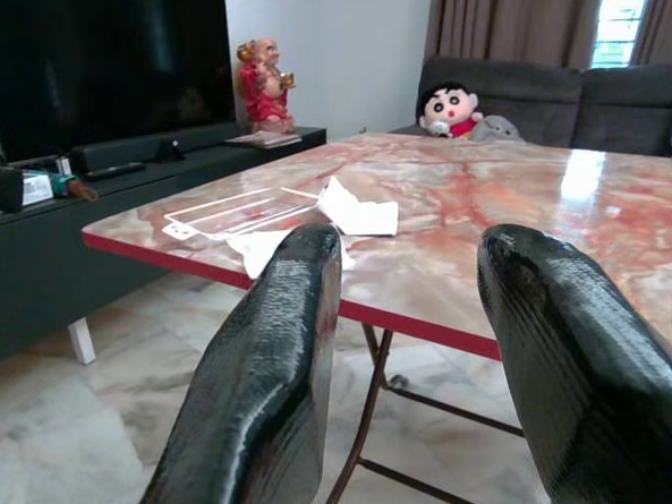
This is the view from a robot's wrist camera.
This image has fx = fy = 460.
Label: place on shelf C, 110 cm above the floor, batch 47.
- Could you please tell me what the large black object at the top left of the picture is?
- It is a television with a dark screen.
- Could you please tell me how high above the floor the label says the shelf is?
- 110 cm
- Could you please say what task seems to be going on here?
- Possibly clearing items off a tabletop
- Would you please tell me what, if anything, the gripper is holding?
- The gripper does not appear to be holding anything, as its jaws are open and empty.
- How far is point (296,324) from where the picture was taken? No need to be exact.
- 6cm
